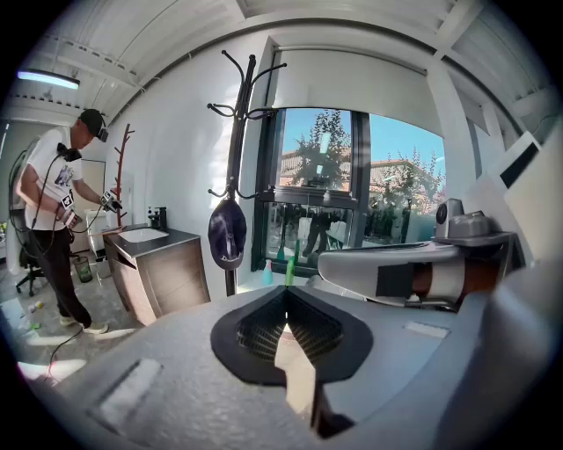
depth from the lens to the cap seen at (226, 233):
0.369 m
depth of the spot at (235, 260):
0.449 m
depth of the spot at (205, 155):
0.748 m
